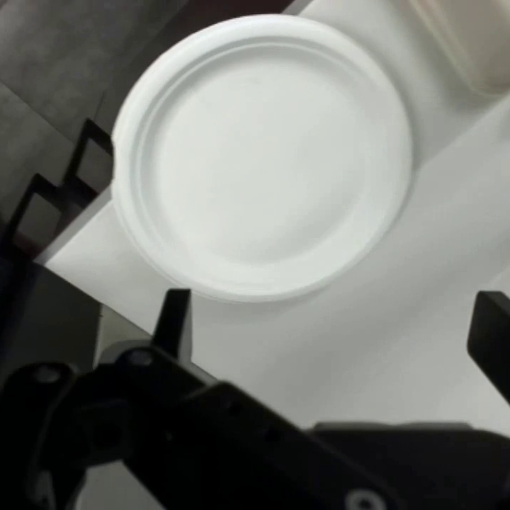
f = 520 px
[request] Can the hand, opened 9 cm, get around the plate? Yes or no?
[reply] No.
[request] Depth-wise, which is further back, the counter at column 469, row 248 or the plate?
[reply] The counter.
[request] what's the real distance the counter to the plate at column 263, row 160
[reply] Approx. 21.2 cm.
